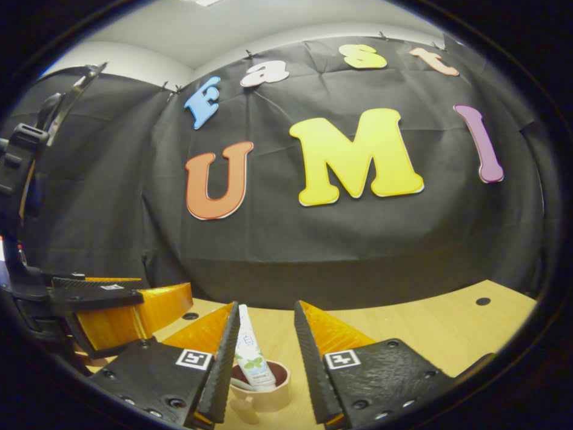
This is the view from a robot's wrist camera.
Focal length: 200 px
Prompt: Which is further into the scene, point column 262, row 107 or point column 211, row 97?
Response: point column 211, row 97

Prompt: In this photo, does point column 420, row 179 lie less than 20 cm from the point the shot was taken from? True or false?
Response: False.

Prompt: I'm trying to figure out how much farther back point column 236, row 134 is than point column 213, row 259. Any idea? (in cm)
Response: 9.1

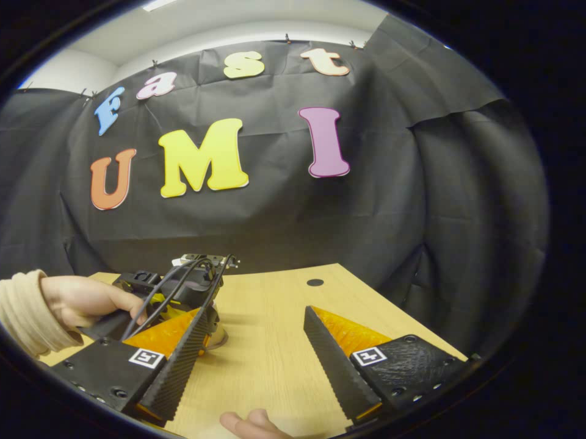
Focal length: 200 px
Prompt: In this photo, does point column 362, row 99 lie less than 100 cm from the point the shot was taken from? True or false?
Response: True.

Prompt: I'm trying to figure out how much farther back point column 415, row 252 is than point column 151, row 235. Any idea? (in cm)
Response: 11.2

